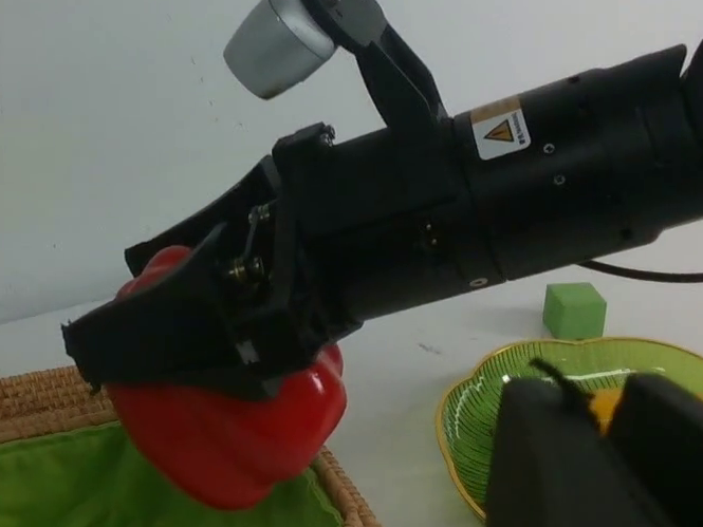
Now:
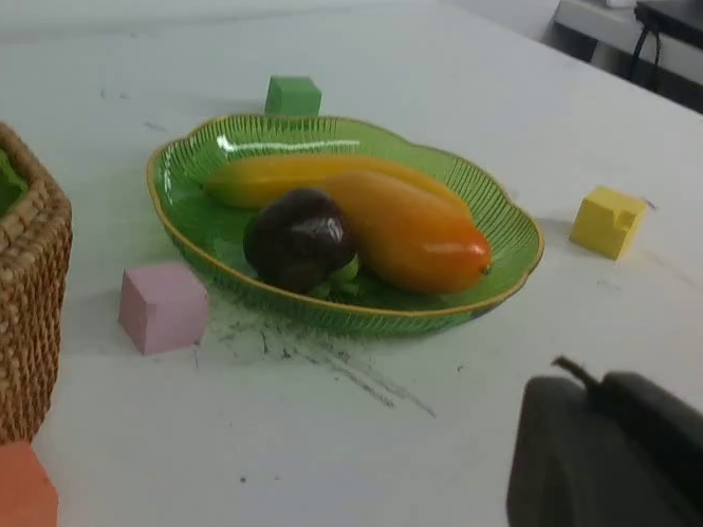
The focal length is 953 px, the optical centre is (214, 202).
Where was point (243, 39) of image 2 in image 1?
hidden
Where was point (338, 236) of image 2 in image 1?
hidden
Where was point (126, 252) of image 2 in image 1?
[423, 516]
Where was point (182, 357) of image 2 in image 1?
out of view
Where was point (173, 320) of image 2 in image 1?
out of view
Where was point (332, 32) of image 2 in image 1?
hidden
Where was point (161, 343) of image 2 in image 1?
out of view
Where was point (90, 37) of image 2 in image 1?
hidden
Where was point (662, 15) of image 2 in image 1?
out of view
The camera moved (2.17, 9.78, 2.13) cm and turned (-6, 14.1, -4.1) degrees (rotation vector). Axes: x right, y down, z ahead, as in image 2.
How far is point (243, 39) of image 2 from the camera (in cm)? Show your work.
Same point in image 1: hidden, so can't triangulate
Estimated depth ≈ 93.5 cm
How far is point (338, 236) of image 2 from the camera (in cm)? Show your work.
Same point in image 1: hidden, so can't triangulate
Estimated depth ≈ 52.2 cm
